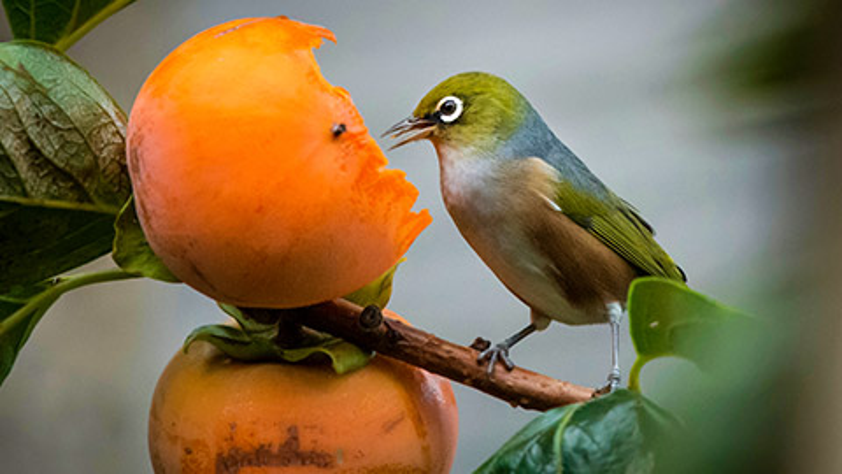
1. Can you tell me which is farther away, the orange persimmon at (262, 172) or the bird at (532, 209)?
bird
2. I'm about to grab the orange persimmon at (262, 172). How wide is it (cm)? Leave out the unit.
7.1
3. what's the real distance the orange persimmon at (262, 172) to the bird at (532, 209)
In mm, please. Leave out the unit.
157
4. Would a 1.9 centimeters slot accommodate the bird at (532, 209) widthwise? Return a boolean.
false
